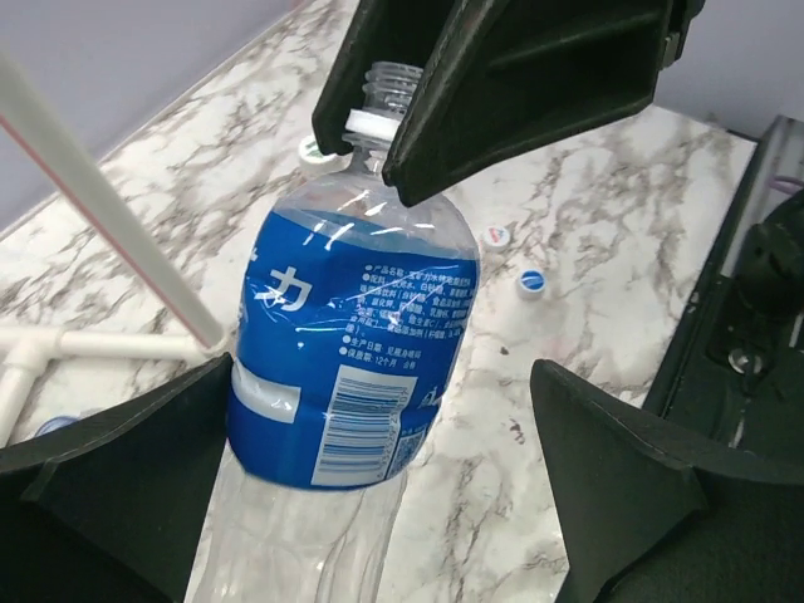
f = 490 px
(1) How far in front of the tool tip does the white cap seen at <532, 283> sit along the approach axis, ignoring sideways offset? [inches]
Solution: 11.1in
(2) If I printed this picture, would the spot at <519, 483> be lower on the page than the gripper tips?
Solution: Yes
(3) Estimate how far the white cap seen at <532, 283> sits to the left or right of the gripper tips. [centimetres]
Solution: 14.3cm right
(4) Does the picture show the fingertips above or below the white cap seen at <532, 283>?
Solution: Below
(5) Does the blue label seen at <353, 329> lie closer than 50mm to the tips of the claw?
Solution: Yes
